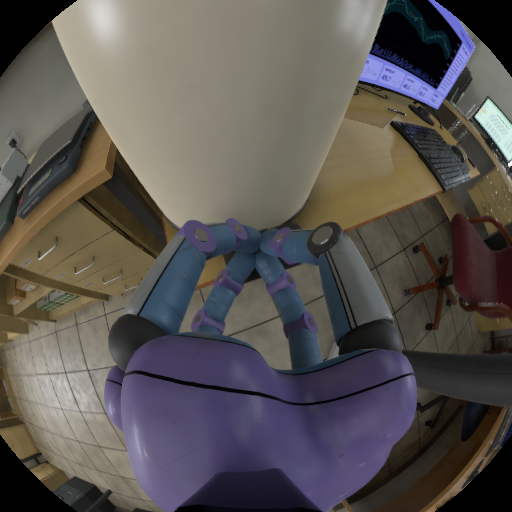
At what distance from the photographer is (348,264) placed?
7.1 cm

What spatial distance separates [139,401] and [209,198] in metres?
0.140

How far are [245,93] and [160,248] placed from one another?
78.6 centimetres

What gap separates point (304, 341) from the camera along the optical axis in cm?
12.6

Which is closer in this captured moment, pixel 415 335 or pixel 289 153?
pixel 289 153

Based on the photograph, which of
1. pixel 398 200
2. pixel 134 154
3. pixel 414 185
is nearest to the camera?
pixel 134 154

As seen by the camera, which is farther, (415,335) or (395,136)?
(415,335)

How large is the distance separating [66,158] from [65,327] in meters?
1.419

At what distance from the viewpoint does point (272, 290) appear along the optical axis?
0.526ft

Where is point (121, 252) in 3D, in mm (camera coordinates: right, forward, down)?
(-460, 529, -12)

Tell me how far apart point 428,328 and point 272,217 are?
1.486 meters

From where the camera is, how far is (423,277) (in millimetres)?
1016

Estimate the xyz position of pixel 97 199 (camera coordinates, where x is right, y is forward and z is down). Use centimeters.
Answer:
(-38.9, 33.1, -13.9)

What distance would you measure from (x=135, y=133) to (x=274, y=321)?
956 mm

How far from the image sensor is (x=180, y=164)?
0.103m

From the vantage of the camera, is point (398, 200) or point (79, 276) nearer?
point (398, 200)

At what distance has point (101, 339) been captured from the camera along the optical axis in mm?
831

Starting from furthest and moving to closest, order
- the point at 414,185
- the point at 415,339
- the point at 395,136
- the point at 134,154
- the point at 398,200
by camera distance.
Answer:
the point at 415,339 > the point at 395,136 > the point at 414,185 > the point at 398,200 > the point at 134,154

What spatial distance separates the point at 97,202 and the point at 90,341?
1.117m

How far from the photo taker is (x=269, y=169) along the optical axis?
12.0 centimetres

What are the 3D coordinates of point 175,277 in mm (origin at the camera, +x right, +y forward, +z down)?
(-31, 68, 8)

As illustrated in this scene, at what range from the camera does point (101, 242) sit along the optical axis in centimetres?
43.1

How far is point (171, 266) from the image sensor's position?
7.1 centimetres
